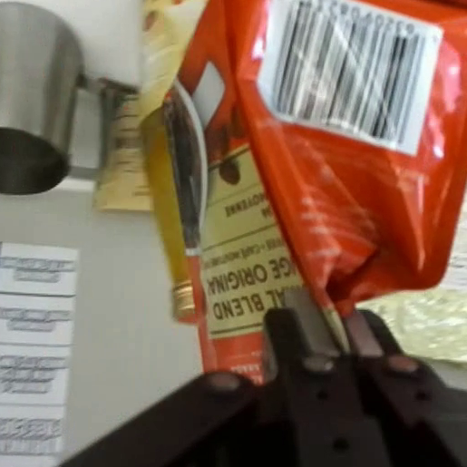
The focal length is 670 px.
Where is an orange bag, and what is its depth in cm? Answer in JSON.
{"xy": [327, 98], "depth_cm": 14.8}
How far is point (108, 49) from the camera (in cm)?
59.2
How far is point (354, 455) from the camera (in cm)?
9.5
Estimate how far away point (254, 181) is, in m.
0.158
